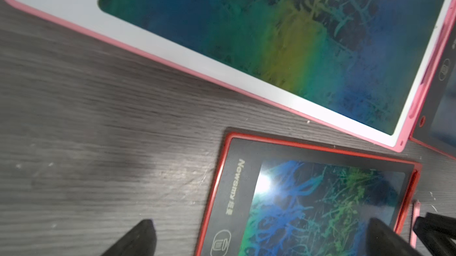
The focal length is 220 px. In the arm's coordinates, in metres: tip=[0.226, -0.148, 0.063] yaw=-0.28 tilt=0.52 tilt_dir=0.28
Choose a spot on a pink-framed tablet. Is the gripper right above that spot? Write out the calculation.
Pink-framed tablet: pixel (307, 15)
Spot straight below the gripper: (221, 183)
Offset right in the image ≈ 0.060 m
Offset up in the image ≈ 0.096 m
Image right, in the arm's axes = (cos(yaw), sin(yaw)) = (cos(-0.28), sin(-0.28)) = (0.961, -0.276)
Image up, in the arm's axes = (-sin(yaw), cos(yaw)) = (0.276, 0.961)
Move = offset right × image right + offset up × image up = 0.060 × (0.961, -0.276) + 0.096 × (0.276, 0.961) = (0.084, 0.076) m
Goal = tip + move = (0.226, -0.148) + (0.084, 0.076) = (0.310, -0.072) m
Length of the move = √(0.084² + 0.076²) = 0.113 m
Lined up (within 0.02 m)? 0.113 ≥ 0.02, so no
